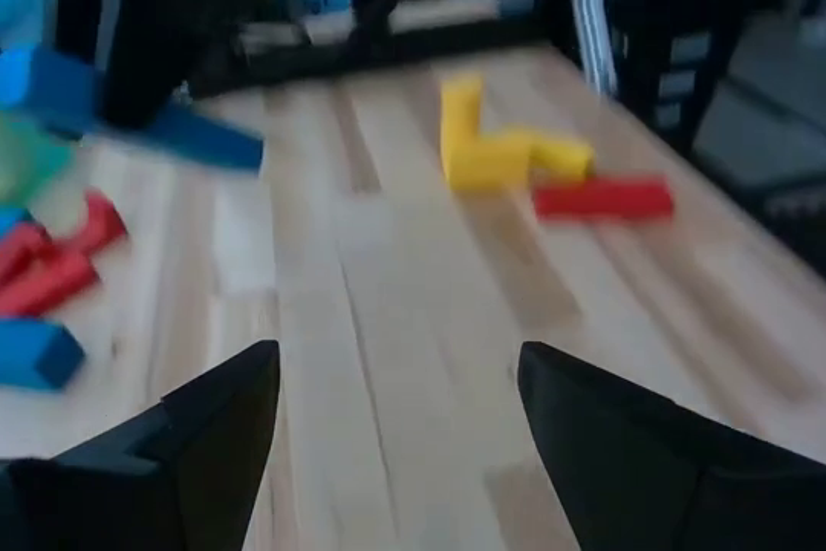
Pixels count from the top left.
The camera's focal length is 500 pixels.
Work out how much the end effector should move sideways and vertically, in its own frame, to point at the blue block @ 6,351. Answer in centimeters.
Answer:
20.1 cm to the left / 7.2 cm down
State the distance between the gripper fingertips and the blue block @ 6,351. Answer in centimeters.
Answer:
approx. 25.6 cm
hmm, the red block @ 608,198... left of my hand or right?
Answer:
right
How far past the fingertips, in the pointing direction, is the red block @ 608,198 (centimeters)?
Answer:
approx. 24.2 cm
